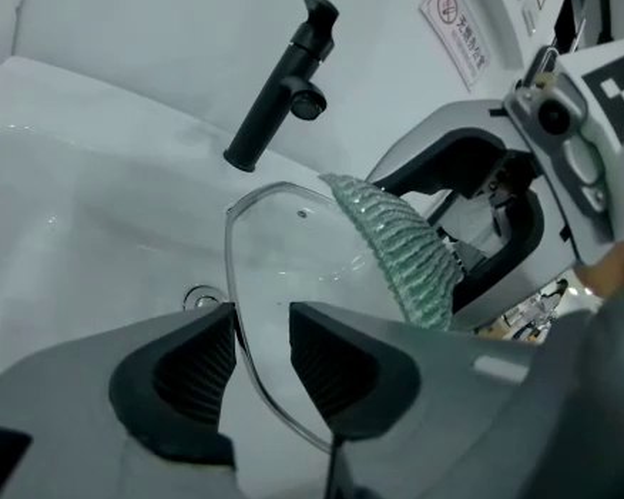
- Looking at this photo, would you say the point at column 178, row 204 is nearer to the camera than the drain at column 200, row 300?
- yes
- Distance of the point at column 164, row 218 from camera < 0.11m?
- no
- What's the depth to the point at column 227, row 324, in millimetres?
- 104mm
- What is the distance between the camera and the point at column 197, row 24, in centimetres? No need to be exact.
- 15cm
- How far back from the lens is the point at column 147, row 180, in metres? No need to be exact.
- 0.16m
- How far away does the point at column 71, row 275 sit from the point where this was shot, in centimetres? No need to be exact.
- 14cm
